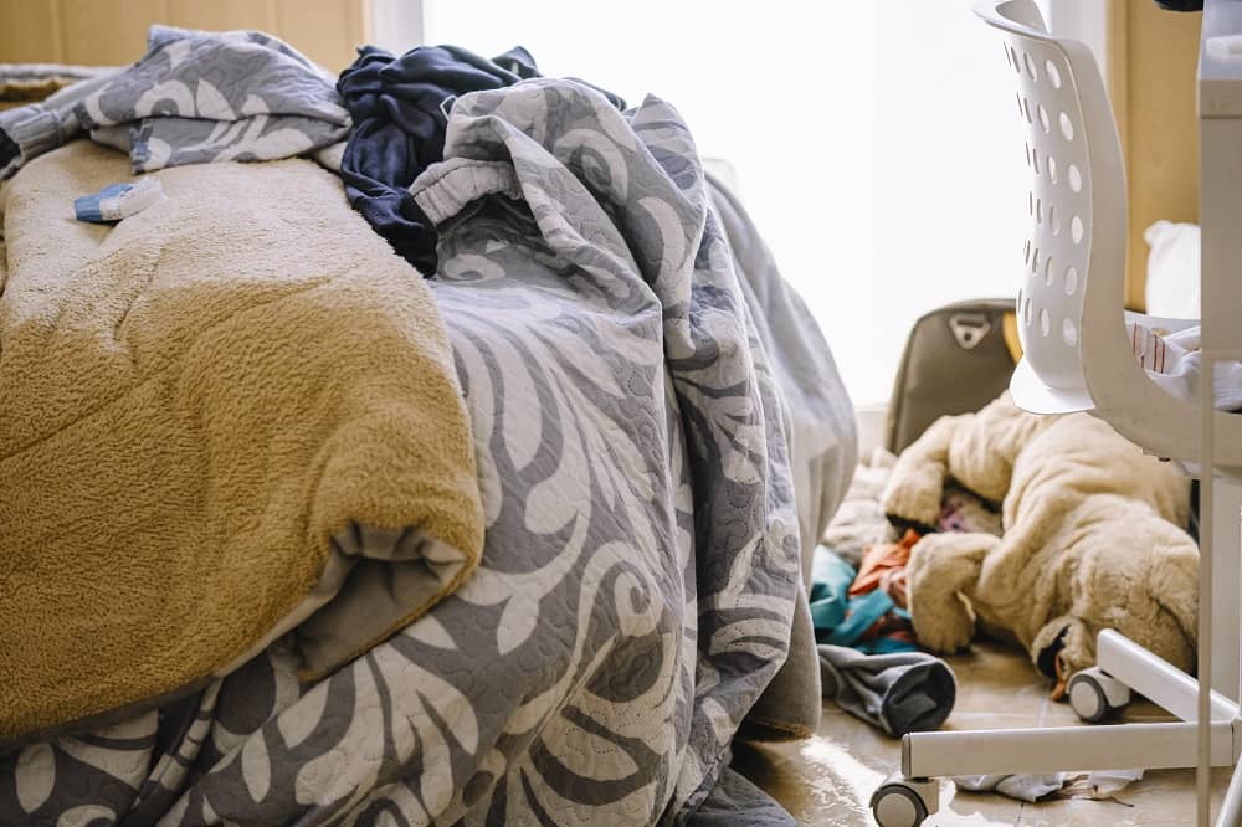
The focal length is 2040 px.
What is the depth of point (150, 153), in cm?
322.7
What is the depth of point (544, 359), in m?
2.614
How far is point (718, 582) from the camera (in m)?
2.940
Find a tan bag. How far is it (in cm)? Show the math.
Pixel: (951, 365)
Edge pixels: (887, 446), (1012, 299)
Size in pixels = √((1012 − 887)² + (446 − 299)²) = 193 px
True size ≈ 43.3 cm
Distance = focal length × true size / size in pixels = 2040 × 43.3 / 193 = 457.7 cm
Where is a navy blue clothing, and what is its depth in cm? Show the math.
Pixel: (411, 131)
Edge pixels: (367, 220), (453, 46)
Size in pixels = √((453 − 367)² + (220 − 46)²) = 194 px
True size ≈ 30.8 cm
Distance = focal length × true size / size in pixels = 2040 × 30.8 / 194 = 323.9 cm
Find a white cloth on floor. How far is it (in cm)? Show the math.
Pixel: (1052, 782)
Edge pixels: (958, 785), (1142, 775)
Size in pixels = √((1142 − 958)² + (785 − 775)²) = 184 px
True size ≈ 27.4 cm
Distance = focal length × true size / size in pixels = 2040 × 27.4 / 184 = 303.8 cm
